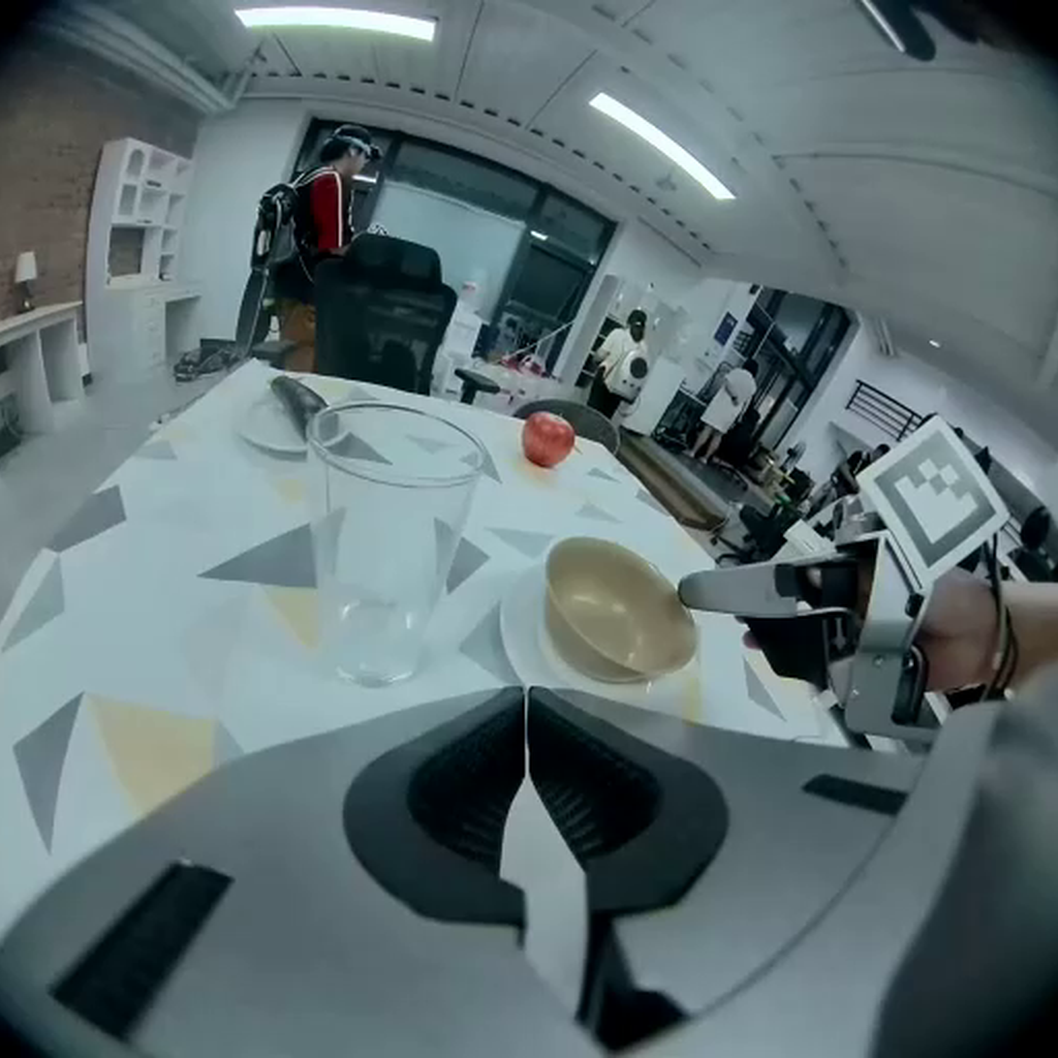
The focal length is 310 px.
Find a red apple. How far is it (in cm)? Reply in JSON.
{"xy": [548, 439], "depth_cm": 42.7}
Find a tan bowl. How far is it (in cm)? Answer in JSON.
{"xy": [614, 606], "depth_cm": 24.3}
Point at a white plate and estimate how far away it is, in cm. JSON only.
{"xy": [523, 633], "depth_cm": 20.3}
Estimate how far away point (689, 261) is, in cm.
280.7
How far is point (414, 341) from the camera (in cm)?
99.5
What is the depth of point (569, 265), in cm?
293.5
